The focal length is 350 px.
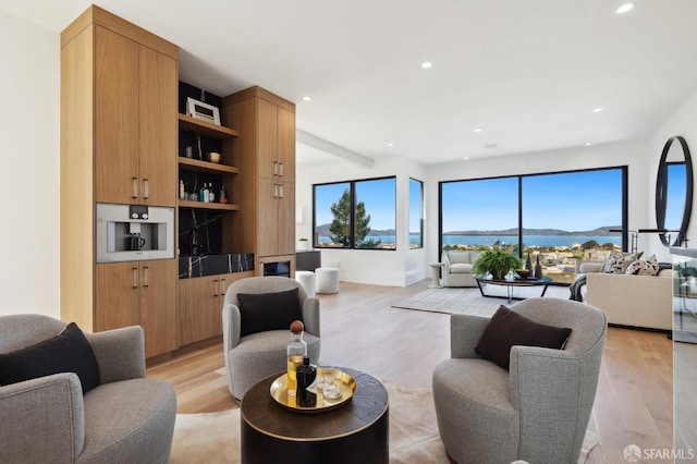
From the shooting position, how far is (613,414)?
227 cm

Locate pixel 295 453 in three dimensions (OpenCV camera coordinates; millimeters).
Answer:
(-188, 791, 1238)

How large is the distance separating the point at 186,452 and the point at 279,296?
116cm

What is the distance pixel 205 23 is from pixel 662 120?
21.3ft

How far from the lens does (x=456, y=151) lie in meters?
7.42

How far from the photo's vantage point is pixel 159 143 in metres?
3.16

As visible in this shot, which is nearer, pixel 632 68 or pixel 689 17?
pixel 689 17

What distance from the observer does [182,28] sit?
9.77ft

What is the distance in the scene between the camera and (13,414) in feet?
3.88

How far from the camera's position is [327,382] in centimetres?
169

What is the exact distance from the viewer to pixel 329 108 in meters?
4.86

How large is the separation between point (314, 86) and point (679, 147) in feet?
16.6

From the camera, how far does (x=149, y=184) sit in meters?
3.08

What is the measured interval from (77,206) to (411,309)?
13.9 feet

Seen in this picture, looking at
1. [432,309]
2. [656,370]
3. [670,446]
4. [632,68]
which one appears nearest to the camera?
[670,446]

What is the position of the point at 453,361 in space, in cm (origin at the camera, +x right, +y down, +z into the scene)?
(60, 74, 199)

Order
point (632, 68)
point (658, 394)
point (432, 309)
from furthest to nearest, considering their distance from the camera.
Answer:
point (432, 309) → point (632, 68) → point (658, 394)

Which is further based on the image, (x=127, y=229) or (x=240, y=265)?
(x=240, y=265)

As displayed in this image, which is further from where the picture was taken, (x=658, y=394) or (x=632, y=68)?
(x=632, y=68)

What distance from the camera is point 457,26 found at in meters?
2.91

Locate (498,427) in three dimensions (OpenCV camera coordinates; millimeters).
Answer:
(664, 867, 1540)

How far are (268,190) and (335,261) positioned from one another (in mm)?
4641

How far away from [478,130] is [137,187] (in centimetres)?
508
